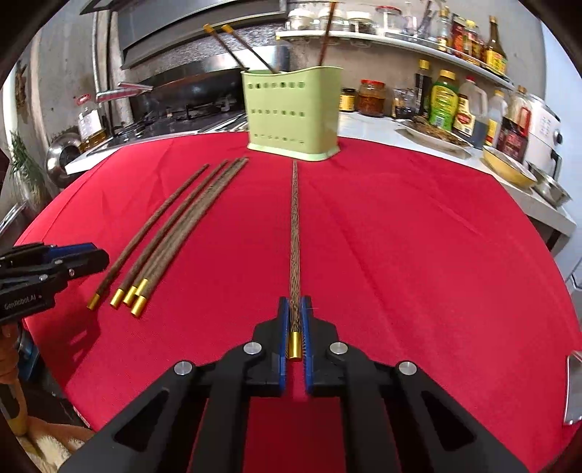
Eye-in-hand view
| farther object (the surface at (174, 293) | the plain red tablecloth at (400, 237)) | The plain red tablecloth at (400, 237) |
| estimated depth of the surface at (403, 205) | 21.6 cm |
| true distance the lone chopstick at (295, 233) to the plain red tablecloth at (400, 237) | 9.2 cm |
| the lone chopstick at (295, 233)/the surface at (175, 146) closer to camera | The lone chopstick at (295, 233) |
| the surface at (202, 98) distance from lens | 52.7 cm |
